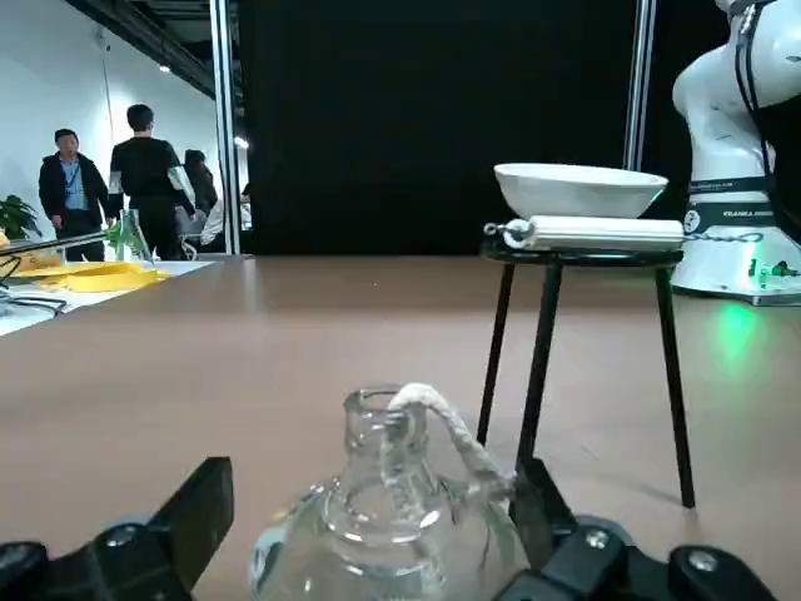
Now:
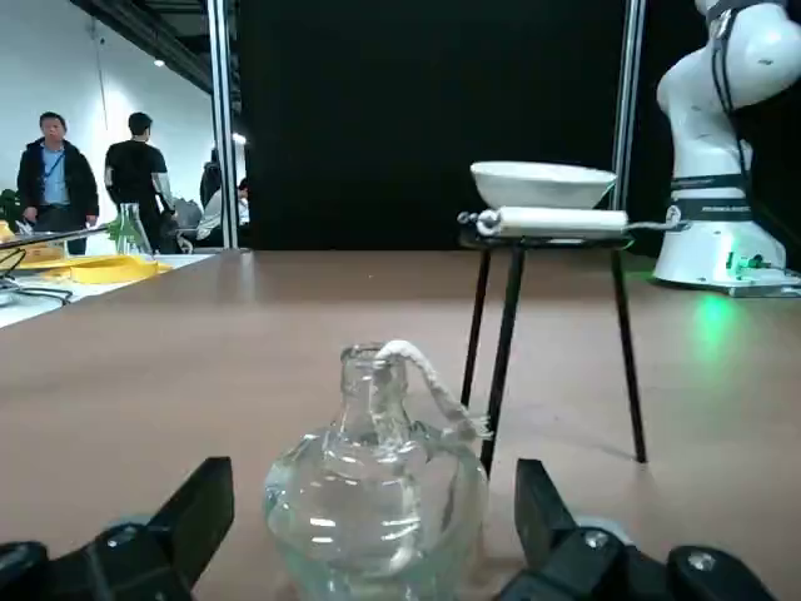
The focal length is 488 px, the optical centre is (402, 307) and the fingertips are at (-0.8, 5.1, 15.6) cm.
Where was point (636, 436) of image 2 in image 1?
[682, 476]
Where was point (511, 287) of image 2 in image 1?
[545, 311]
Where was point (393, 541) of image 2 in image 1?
out of view
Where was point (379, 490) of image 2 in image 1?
[393, 579]
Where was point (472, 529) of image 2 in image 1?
out of view
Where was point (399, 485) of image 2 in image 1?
[419, 573]
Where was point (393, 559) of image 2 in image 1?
out of view
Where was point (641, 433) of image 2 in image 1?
[690, 475]
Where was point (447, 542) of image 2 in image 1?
out of view
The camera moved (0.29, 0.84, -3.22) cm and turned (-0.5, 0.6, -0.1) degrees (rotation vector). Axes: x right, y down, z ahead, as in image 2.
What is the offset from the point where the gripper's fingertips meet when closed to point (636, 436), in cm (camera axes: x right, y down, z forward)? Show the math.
In image 1: (682, 476)
Lens distortion: small
With the camera's turn undone = (682, 476) rotated by (0.5, -0.6, 0.1) degrees = (674, 471)
Shift in x = 674 - 636 = 38 px
Pixels from centre = 674 - 402 = 272 px
Depth = (focal length * move right - pixels from centre * move ahead) / shift = (488 * 0.29 - 272 * (-3.22)) / 38 = (141.52 - (-875.84)) / 38 = 1017.36 / 38 = 26.8 cm
Right of the camera ~ 13.0 cm
Down from the camera ~ 7.2 cm
Offset = (right, down, depth) - fingertips = (13.0, 7.2, 26.8) - (-0.8, 5.1, 15.6) = (13.8, 2.1, 11.2) cm
Between the fingers? no
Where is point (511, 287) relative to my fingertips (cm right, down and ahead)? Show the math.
In image 1: (545, 311)
Lens distortion: small
With the camera's turn undone = (545, 311) rotated by (0.5, -0.6, 0.1) degrees = (539, 307)
Shift in x = 539 - 511 = 28 px
Pixels from centre = 539 - 402 = 137 px
Depth = (focal length * move right - pixels from centre * move ahead) / shift = (488 * 0.29 - 137 * (-3.22)) / 28 = (141.52 - (-441.14)) / 28 = 582.66 / 28 = 20.8 cm
Right of the camera = (x - centre x) * depth / focal length = (511 - 402) * 20.8 / 488 = 4.6 cm
Down from the camera = (y - centre y) * depth / focal length = (287 - 307) * 20.8 / 488 = -0.9 cm
Offset = (right, down, depth) - fingertips = (4.6, -0.9, 20.8) - (-0.8, 5.1, 15.6) = (5.4, -6.0, 5.2) cm
Between the fingers? no
